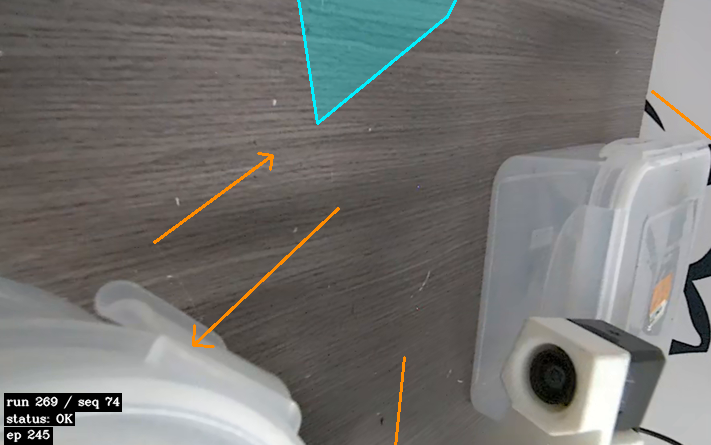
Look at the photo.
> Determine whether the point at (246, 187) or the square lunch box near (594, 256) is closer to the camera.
the point at (246, 187)
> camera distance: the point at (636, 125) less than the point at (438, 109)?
no
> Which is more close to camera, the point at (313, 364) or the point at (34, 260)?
the point at (34, 260)
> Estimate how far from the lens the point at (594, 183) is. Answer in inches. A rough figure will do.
11 inches
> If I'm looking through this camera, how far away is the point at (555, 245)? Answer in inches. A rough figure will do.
11 inches
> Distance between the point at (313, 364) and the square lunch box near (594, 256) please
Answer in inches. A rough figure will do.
6 inches
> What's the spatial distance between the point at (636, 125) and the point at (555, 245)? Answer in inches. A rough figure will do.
11 inches
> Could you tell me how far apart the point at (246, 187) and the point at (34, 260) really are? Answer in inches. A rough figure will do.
3 inches
